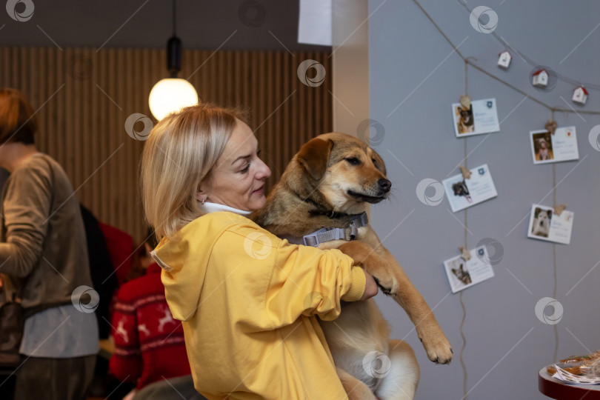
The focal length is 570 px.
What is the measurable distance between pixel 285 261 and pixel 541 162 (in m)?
1.94

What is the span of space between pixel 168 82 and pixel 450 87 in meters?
2.00

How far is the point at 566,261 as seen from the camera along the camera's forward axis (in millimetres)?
2738

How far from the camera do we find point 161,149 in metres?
1.31

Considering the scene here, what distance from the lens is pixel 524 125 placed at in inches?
106

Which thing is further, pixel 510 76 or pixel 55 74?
pixel 55 74

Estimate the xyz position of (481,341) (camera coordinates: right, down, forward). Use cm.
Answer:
(83, 65, 264)

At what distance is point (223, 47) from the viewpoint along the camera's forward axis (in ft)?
18.2

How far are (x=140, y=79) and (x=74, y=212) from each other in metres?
3.60

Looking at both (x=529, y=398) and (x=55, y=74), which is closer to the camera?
(x=529, y=398)

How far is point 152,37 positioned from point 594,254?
13.8 feet

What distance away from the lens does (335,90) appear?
3.00 m

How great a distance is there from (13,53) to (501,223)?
15.4 ft

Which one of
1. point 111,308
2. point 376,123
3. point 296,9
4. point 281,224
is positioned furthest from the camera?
point 296,9

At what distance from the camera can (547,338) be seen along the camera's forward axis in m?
2.71

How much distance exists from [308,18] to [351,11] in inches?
24.0

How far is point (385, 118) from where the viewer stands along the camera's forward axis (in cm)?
254

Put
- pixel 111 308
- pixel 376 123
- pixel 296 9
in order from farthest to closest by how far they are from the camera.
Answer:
pixel 296 9 > pixel 111 308 > pixel 376 123

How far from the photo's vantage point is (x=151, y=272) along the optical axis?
2154 millimetres

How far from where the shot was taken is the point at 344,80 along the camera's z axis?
2.89 metres

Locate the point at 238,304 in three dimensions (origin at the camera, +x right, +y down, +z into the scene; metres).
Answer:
(-0.12, 0.21, 1.15)

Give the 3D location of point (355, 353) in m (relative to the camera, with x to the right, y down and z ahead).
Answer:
(0.15, 0.41, 1.54)
